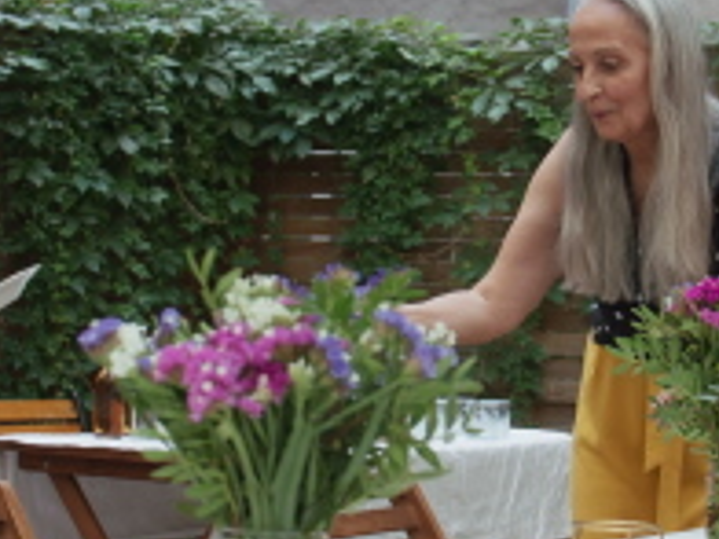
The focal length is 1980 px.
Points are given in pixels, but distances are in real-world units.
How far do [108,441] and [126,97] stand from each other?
184 centimetres

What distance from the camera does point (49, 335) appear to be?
632 centimetres

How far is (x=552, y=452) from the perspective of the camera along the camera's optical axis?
5723 millimetres

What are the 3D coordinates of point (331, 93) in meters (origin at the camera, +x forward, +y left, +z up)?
(6.81, 0.09, 0.60)

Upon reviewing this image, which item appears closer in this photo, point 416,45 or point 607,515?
point 607,515

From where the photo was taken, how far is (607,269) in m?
3.09

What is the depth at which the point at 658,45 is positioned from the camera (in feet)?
9.82

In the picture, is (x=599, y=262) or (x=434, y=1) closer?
(x=599, y=262)

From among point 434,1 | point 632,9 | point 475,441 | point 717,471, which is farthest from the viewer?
point 434,1

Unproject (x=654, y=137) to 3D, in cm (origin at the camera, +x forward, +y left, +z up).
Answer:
(309, -46, 21)

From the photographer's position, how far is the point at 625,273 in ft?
10.1

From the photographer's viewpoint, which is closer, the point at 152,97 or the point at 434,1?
the point at 152,97

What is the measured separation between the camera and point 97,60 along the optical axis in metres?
6.38

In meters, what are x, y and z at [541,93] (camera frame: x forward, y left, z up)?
(6.50, -0.60, 0.58)

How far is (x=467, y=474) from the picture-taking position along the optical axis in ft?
17.4

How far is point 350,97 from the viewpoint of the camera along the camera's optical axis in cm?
678

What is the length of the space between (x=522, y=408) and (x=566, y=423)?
0.16 m

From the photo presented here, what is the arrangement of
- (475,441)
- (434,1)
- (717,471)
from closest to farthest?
1. (717,471)
2. (475,441)
3. (434,1)

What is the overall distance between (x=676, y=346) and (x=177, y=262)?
4517 mm

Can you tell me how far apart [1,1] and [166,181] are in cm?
84

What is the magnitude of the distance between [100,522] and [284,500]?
3.88 meters

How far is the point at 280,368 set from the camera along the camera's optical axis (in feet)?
4.52

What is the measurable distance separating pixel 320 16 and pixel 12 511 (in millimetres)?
11478
